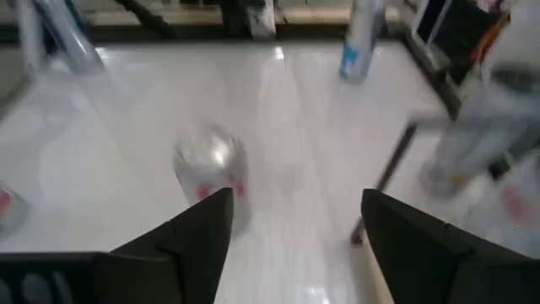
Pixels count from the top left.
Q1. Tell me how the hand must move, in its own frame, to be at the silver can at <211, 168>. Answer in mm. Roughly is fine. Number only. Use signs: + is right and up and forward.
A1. -61, -33, 106

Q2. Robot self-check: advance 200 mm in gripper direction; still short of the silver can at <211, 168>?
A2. no

